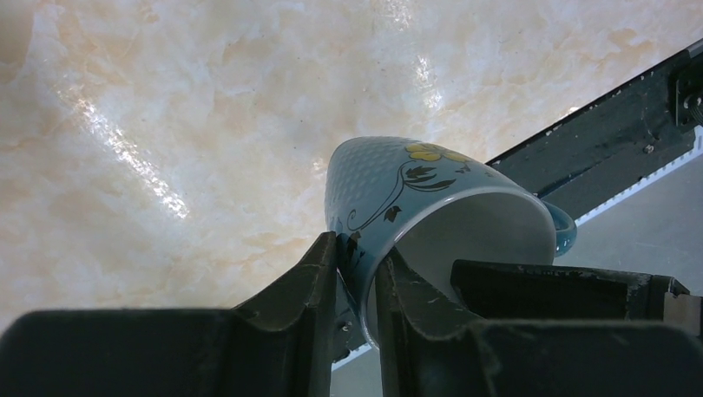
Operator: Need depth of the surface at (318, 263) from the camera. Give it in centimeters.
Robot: Depth: 11.0 cm.
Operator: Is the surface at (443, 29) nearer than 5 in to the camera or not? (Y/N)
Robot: N.
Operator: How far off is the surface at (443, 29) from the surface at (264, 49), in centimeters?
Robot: Estimated: 12.9 cm.
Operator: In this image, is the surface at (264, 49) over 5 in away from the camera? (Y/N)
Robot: Y.
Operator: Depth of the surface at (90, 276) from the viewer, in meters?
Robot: 0.283 m.
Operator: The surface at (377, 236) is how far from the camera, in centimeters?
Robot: Its depth is about 12.5 cm.
